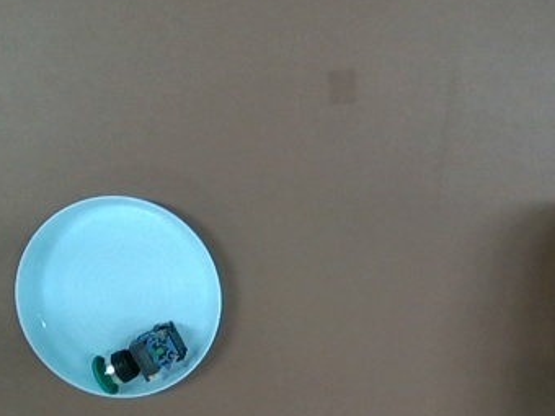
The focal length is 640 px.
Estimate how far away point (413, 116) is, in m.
0.55
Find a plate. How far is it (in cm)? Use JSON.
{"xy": [115, 268], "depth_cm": 57.6}
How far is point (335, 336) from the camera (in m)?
0.58
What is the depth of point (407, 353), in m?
0.59
